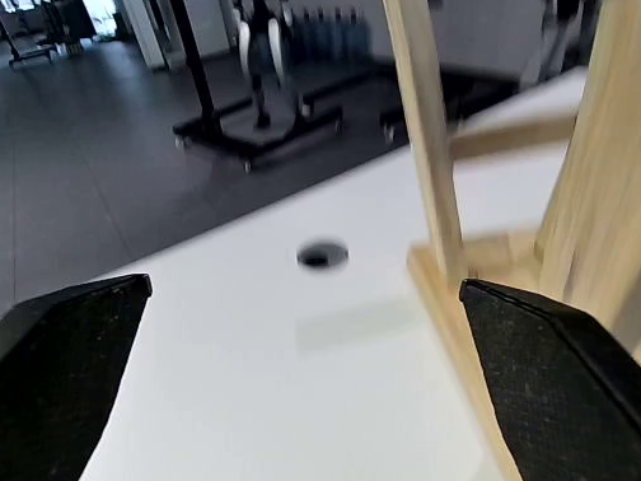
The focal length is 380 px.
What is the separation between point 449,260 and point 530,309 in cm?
19.7

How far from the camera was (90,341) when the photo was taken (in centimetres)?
7.3

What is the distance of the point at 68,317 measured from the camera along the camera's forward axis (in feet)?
0.218

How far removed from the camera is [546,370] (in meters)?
0.066

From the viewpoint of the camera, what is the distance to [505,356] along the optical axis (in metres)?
0.078

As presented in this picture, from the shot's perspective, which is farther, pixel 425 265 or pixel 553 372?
pixel 425 265

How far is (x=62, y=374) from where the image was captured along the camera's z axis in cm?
6.5

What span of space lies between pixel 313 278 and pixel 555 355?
338 mm

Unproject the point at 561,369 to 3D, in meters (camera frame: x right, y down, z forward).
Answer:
(0.039, 0.021, 0.062)

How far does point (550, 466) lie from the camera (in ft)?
0.209

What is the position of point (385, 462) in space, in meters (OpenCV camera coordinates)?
(0.042, 0.141, 0.241)

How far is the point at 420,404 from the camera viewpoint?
272 mm

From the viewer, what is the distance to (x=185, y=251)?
0.455 m

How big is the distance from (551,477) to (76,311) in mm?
87

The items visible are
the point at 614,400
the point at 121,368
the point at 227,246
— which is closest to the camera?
the point at 614,400

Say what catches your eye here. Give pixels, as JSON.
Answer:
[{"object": "stool legs", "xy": [416, 113]}]

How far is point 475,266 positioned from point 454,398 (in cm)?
11.2

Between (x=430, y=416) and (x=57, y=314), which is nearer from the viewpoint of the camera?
(x=57, y=314)
